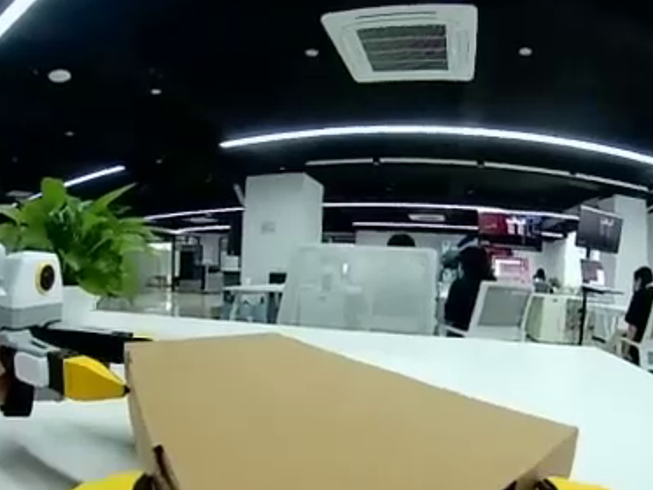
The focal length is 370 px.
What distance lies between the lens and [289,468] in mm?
99

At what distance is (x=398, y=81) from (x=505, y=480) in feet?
11.080

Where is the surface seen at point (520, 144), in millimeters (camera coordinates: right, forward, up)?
(2390, 4063, 1367)

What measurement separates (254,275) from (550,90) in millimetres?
4273

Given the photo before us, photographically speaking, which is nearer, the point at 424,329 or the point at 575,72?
the point at 424,329

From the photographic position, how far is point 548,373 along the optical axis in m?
0.534

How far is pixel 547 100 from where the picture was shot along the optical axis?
2.874 metres

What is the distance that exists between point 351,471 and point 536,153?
5.092 meters

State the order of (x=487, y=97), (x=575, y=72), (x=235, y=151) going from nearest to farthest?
(x=575, y=72), (x=487, y=97), (x=235, y=151)

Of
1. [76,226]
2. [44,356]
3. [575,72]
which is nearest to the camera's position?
[44,356]

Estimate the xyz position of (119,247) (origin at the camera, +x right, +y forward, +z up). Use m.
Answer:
(-0.401, 0.639, 0.011)

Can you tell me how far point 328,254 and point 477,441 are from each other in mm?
1032

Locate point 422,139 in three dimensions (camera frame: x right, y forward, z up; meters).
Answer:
(1.180, 4.390, 1.360)

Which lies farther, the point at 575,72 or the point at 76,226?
the point at 575,72

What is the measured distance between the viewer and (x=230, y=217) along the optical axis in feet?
17.414

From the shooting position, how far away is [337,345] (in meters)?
0.768

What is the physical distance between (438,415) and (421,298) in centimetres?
91.5

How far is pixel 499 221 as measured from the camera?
316.8 cm

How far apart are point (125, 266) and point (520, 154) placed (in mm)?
4951

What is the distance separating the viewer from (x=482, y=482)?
0.285ft

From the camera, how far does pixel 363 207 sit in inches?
219.21

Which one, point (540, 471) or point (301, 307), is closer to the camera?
point (540, 471)

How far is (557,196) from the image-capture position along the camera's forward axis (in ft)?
17.344
